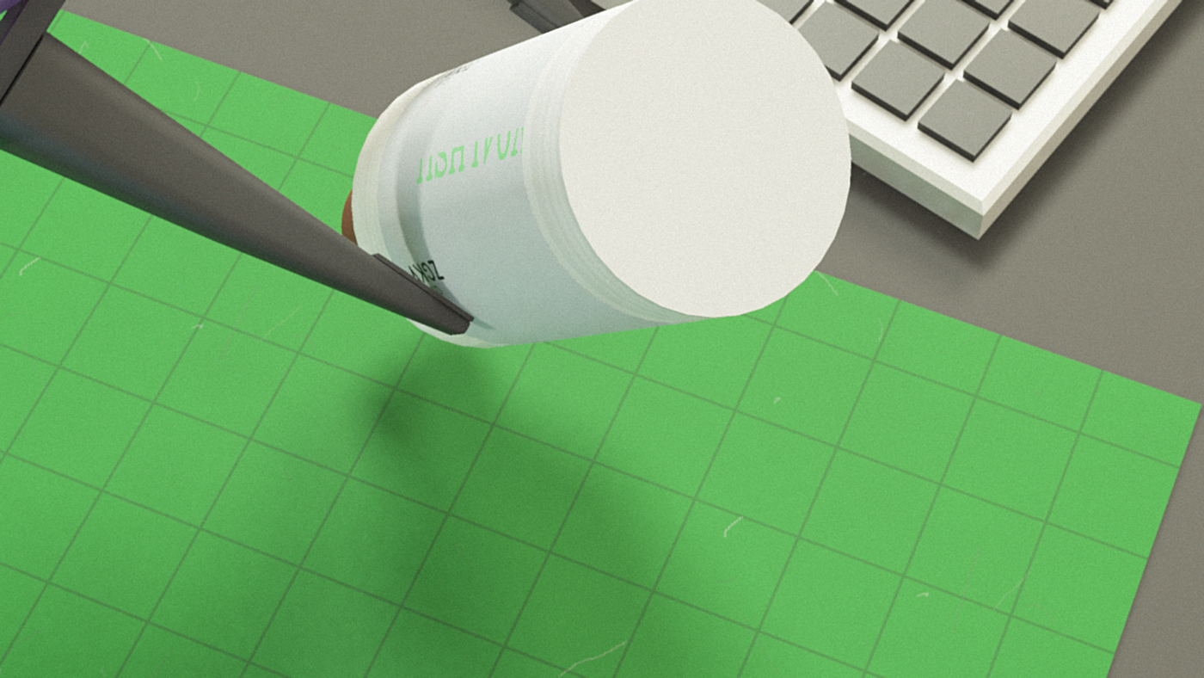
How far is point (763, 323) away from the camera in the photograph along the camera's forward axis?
1.983ft

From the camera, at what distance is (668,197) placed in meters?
0.455

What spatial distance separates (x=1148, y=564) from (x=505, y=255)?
0.179 metres

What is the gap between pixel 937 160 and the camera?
0.612 meters

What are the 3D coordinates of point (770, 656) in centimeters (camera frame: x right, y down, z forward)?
(3.6, 6.8, 56.1)

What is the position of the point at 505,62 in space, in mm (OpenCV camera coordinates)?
(-18, -51, 488)

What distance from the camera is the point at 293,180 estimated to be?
62.6 centimetres

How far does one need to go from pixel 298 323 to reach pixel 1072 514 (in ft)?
0.592

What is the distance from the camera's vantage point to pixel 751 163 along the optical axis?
1.519ft

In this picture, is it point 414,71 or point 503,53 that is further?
point 414,71

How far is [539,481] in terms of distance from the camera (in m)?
0.583

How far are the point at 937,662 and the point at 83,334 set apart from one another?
0.208 meters

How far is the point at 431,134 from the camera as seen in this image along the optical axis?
1.642 feet

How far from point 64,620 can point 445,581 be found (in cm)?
8.2

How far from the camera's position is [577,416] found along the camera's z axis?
23.30 inches

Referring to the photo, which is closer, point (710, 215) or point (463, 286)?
point (710, 215)

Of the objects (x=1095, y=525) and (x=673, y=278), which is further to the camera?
(x=1095, y=525)
